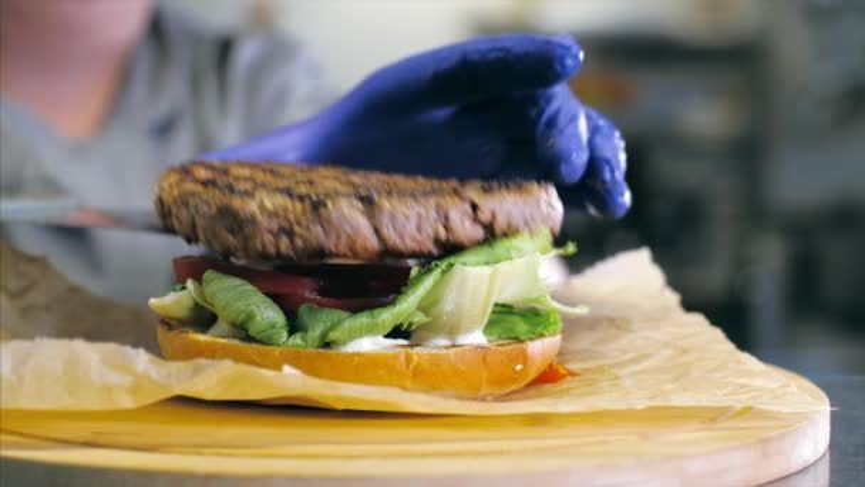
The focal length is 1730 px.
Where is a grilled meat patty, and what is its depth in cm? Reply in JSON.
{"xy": [343, 211], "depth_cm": 48.3}
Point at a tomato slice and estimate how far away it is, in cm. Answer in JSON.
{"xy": [310, 282], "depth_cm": 50.5}
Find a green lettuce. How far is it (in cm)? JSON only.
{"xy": [420, 306], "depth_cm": 50.1}
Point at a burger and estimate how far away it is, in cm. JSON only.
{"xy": [362, 274], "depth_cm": 51.2}
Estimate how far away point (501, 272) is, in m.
0.50
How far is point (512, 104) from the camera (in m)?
0.59
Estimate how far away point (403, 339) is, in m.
0.50
